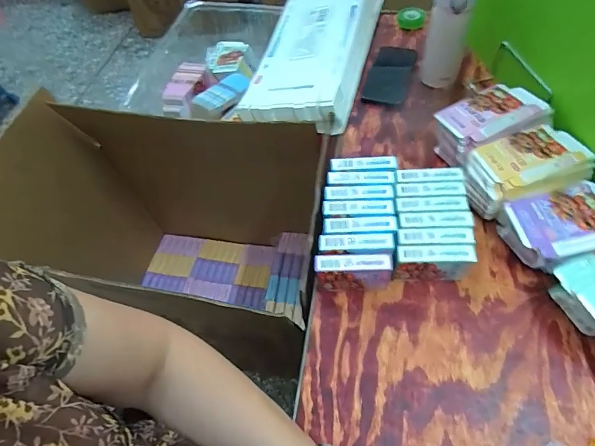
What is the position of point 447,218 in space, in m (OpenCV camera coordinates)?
(0.190, -0.006, 0.484)

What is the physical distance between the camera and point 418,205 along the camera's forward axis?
500 millimetres

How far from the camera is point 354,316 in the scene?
1.619 feet

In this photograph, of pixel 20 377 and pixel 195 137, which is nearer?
pixel 20 377

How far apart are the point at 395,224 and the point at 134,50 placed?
1986 millimetres

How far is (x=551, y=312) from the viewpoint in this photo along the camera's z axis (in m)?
0.471

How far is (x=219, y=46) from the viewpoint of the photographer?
1035mm

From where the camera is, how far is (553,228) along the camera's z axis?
473mm

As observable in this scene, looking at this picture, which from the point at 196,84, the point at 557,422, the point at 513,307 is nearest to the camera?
the point at 557,422

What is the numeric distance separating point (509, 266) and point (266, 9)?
82.3cm

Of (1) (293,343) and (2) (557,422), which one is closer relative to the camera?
(2) (557,422)

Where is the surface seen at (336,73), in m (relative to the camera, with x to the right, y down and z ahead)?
(0.069, -0.259, 0.675)

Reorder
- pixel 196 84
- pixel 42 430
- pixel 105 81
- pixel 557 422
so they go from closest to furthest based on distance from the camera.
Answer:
pixel 42 430 < pixel 557 422 < pixel 196 84 < pixel 105 81

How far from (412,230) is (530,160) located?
0.209 metres

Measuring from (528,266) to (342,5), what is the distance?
607 millimetres

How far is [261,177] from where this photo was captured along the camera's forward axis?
78.7 centimetres

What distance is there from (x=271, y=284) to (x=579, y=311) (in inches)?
26.19

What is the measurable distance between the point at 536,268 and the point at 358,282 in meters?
0.234

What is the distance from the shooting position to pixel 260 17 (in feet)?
3.281

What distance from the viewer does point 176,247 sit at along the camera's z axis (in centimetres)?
121.7

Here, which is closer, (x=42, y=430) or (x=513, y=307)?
(x=42, y=430)

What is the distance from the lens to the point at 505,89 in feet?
1.963

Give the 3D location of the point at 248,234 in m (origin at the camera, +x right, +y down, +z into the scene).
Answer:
(-0.137, 0.033, 1.108)
